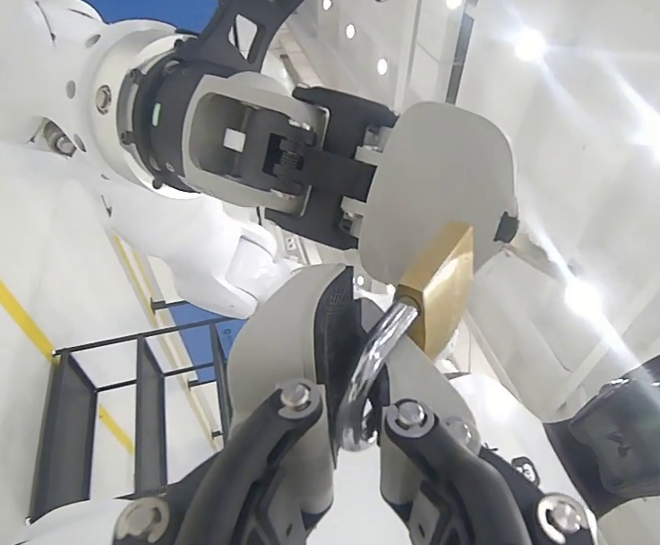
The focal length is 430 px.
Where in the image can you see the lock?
[448,281]

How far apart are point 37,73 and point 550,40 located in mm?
3972

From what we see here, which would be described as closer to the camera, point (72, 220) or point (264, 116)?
point (264, 116)

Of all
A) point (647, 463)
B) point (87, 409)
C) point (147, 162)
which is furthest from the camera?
point (87, 409)

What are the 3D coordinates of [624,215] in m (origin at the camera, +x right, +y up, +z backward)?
(2.092, 0.414, -2.886)

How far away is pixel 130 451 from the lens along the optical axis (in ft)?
9.767

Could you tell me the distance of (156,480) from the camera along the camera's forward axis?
1.913m

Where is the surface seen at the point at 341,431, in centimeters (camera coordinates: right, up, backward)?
(0.3, -4.1, -10.8)

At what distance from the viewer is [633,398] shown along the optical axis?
532 mm

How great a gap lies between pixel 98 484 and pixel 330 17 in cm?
637.9

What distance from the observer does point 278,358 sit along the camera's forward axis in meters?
0.107

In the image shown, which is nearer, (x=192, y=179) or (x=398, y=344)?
(x=398, y=344)

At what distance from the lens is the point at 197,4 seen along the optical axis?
2.787m

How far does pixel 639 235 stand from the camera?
2788 mm

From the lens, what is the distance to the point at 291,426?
86mm

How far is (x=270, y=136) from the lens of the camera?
0.154 metres

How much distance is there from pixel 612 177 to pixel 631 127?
0.351m

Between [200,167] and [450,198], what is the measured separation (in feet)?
0.314
